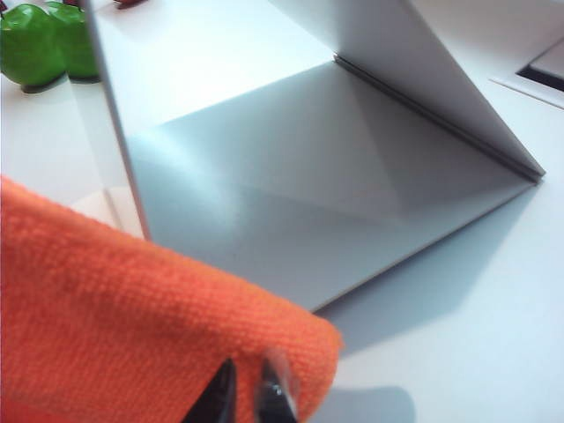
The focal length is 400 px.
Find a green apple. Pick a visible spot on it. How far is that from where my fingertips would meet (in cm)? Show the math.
Where the fingertips would meet: at (249, 366), depth ≈ 9.6 cm
Green apple: at (73, 39), depth ≈ 43.3 cm
Forward = object depth - fingertip depth = 43.3 - 9.6 = 33.7 cm
Right of the fingertips ≈ -22.1 cm
Down from the fingertips ≈ -22.1 cm
Straight-line distance = √(forward² + right² + down²) = √(33.7² + (-22.1)² + (-22.1)²) = 46.0 cm
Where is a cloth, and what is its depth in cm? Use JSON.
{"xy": [120, 326], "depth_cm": 9.7}
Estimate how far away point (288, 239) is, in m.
0.22
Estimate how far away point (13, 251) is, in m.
0.09
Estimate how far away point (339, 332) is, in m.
0.19
